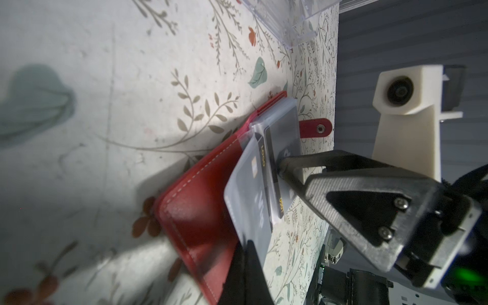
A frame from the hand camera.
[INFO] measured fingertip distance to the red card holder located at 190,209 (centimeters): 4.0
